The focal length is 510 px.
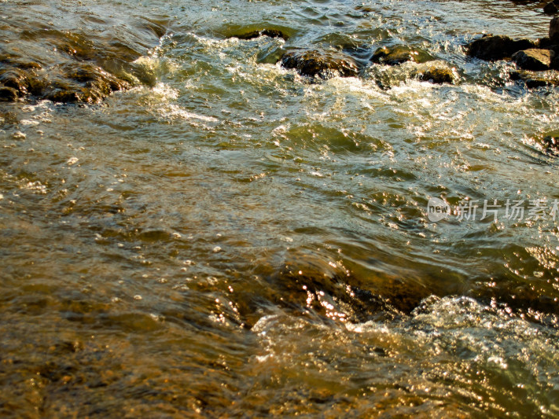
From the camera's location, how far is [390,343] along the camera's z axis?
11.5 feet

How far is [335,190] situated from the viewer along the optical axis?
5.80 m

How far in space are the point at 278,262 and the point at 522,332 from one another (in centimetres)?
192

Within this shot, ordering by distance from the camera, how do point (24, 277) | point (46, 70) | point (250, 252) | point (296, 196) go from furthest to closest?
point (46, 70), point (296, 196), point (250, 252), point (24, 277)

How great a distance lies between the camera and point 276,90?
8892mm

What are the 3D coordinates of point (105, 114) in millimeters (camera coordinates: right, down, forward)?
(-2477, -1357, 7260)

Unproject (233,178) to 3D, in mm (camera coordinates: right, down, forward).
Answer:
(-524, -362, 5837)

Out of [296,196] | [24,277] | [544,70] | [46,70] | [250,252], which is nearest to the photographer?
[24,277]

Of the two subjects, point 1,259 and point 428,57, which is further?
point 428,57

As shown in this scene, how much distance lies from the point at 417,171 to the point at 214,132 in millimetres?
2812

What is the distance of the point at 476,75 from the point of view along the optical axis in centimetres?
988

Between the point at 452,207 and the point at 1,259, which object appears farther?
the point at 452,207

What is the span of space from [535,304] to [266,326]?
2.28 metres

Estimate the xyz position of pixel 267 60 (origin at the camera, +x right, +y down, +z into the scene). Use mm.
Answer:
(-240, -3052, 10348)

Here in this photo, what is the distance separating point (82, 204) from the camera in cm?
477

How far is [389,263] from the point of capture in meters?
4.46

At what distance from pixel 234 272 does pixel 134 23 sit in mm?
9151

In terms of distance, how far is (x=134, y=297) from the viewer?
11.6 ft

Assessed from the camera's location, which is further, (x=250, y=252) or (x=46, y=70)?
(x=46, y=70)

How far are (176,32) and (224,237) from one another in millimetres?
8377

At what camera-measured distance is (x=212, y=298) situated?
12.1ft

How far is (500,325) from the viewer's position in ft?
12.4

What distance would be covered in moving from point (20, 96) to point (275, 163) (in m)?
3.98
